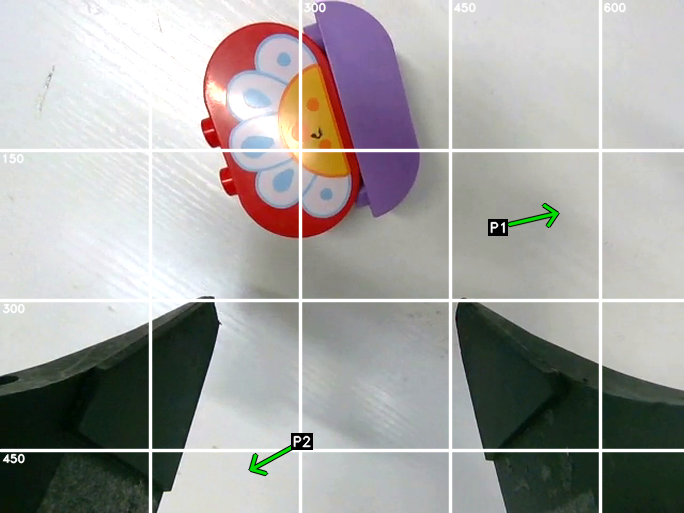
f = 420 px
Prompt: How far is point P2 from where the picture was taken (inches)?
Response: 7.5

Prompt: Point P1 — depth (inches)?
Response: 6.4

